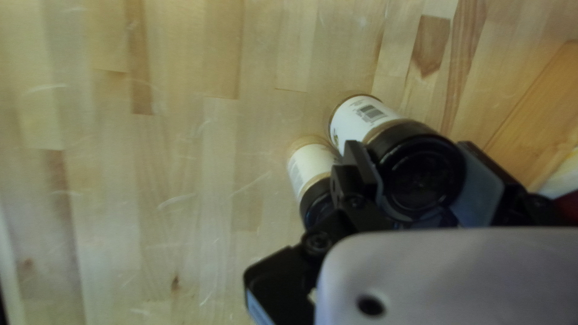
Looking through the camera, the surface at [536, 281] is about 3 in away.
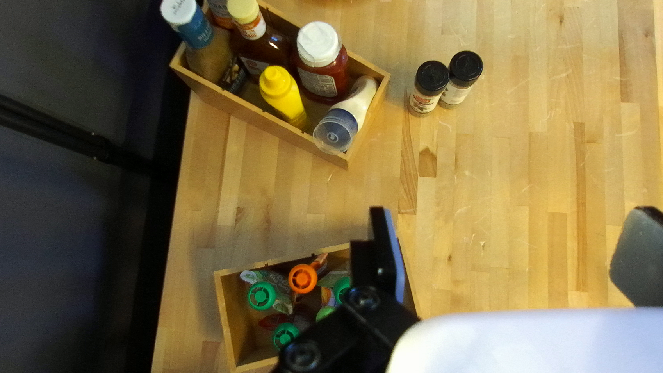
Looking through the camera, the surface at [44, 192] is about 24 in away.
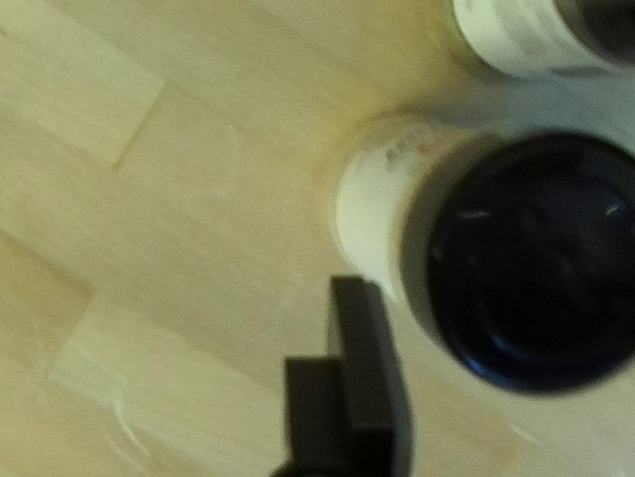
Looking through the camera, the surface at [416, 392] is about 11 in away.
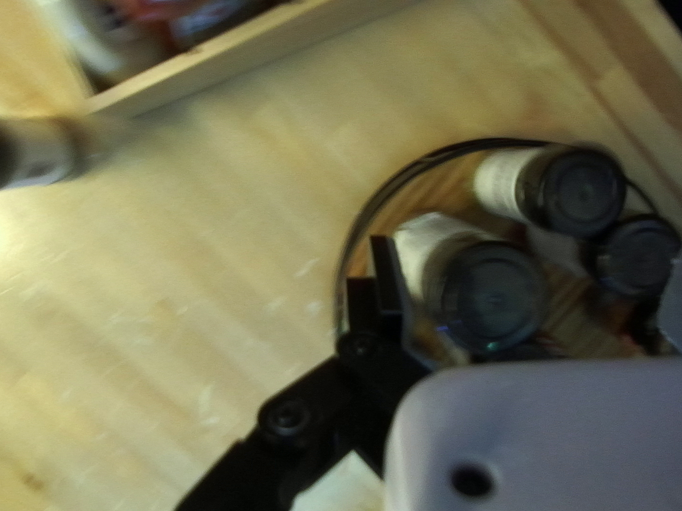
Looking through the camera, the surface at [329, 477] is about 16 in away.
